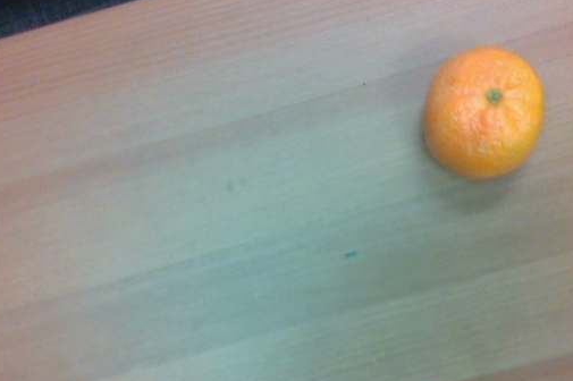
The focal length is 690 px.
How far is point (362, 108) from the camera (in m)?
0.332
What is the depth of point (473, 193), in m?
0.328
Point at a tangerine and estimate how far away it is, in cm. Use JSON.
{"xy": [483, 113], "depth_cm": 28.6}
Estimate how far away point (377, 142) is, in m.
0.331
